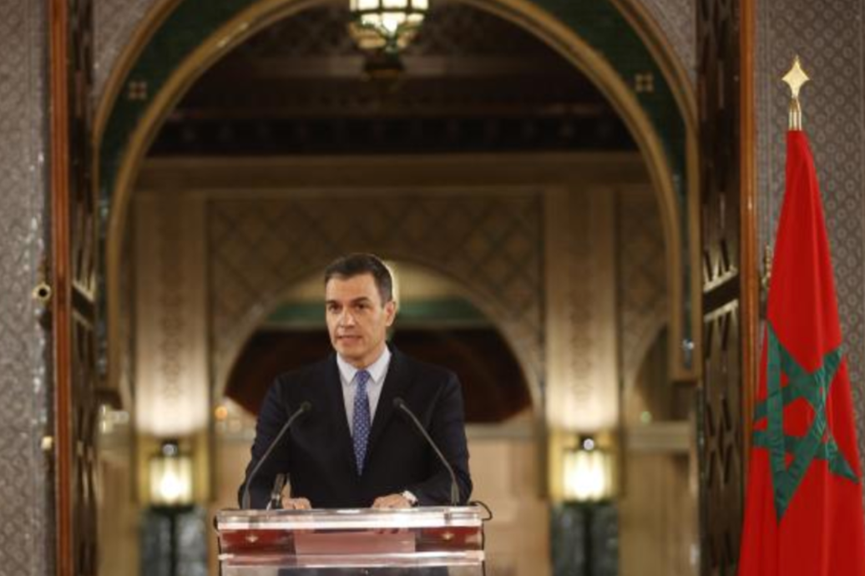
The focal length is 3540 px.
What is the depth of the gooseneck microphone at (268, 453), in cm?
927.3
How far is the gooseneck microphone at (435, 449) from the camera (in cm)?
907.8
